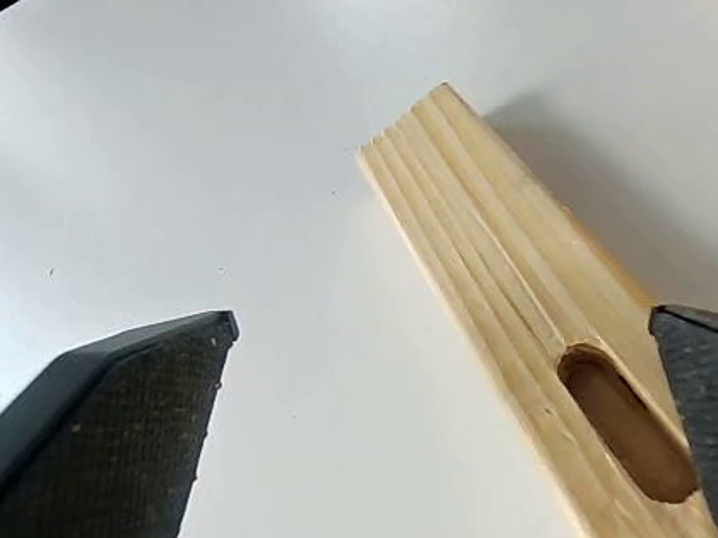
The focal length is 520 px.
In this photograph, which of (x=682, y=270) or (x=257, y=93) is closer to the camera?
(x=682, y=270)

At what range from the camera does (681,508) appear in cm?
8.0

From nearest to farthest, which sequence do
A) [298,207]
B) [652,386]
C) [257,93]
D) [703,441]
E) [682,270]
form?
[703,441] < [652,386] < [682,270] < [298,207] < [257,93]

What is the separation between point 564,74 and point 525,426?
0.122 meters

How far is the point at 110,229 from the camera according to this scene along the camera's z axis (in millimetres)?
224

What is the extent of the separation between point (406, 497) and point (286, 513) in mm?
29

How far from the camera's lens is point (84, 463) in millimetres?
63

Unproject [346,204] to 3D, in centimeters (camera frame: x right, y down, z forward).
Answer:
(-0.4, -2.2, 17.5)

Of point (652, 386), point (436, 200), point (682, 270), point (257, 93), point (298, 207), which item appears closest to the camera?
point (652, 386)

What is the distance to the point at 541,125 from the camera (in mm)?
159

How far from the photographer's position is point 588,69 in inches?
6.44

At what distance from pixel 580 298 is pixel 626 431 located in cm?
2.9

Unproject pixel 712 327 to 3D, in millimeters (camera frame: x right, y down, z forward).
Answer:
(53, 9, 72)

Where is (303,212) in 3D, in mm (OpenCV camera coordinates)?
(-19, -19, 182)

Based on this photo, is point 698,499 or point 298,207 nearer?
point 698,499

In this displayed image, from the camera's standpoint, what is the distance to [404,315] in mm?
141

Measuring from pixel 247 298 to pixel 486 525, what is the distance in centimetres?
10.0

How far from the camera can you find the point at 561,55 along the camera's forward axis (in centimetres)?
17.3

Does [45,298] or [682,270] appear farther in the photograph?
[45,298]

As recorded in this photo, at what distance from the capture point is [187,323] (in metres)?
0.090

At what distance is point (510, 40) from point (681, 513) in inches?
6.54

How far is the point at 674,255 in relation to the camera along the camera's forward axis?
117 millimetres
